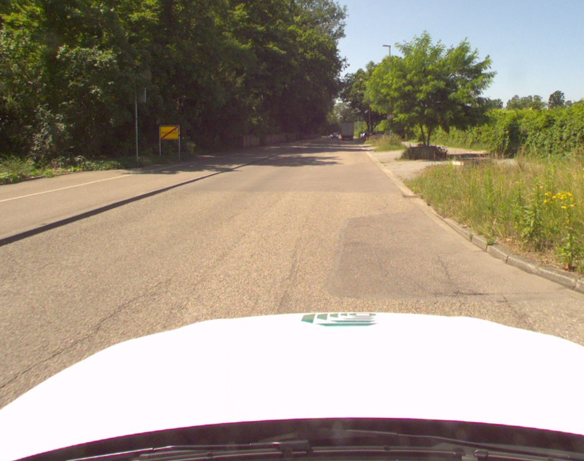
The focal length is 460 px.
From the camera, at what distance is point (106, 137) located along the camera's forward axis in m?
21.4

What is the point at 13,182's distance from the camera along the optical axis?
13.4 meters

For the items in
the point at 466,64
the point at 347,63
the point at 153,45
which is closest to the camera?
the point at 466,64

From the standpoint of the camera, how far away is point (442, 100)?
2170cm

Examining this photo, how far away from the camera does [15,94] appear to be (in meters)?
21.2

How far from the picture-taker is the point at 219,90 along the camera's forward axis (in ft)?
84.8

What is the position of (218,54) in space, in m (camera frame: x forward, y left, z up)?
(23.64, 3.87, 9.18)

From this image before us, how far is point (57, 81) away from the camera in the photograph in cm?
1902

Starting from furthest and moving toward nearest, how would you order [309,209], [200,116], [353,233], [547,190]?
[200,116], [309,209], [353,233], [547,190]

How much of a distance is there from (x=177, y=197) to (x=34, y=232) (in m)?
4.01

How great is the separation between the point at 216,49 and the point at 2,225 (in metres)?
18.5

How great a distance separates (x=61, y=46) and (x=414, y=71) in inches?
617

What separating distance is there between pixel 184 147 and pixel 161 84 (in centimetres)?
367

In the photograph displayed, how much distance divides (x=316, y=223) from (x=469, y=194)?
8.52 ft

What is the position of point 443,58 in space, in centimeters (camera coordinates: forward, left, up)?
(2284, -820, 899)

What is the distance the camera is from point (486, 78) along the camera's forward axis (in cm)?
2175

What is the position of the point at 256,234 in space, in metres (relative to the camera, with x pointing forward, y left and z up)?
(6.95, 0.48, -0.04)

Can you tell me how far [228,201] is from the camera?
33.6 feet

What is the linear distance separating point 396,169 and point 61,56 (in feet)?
48.3

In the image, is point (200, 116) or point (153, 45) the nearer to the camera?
point (153, 45)

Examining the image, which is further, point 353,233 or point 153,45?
point 153,45

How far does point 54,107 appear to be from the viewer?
19.6m

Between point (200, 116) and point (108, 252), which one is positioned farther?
point (200, 116)
